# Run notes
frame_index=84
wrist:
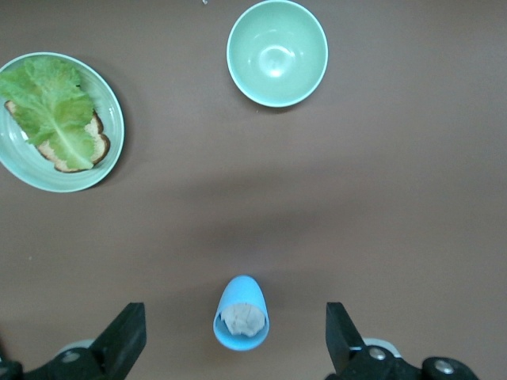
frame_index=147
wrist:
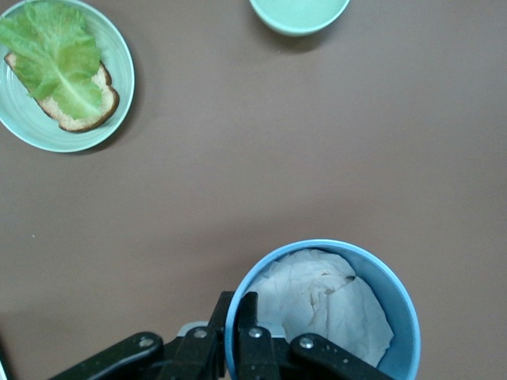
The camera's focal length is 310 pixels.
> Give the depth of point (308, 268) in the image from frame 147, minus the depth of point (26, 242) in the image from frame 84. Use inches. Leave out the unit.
-13.8
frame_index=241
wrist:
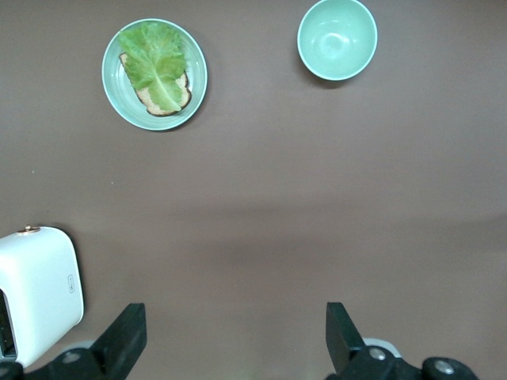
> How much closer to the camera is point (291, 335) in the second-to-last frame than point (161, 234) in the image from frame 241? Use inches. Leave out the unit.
19.8
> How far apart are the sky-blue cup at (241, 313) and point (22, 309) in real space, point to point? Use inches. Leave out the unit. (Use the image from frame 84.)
15.3
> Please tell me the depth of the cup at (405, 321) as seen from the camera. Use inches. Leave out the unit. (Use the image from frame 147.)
5.3
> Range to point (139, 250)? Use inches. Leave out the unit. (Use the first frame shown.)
20.1
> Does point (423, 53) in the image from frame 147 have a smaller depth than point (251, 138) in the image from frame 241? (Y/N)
Y
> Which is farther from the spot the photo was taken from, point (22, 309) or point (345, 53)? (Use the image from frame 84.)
point (22, 309)
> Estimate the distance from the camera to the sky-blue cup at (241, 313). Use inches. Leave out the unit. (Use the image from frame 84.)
18.1
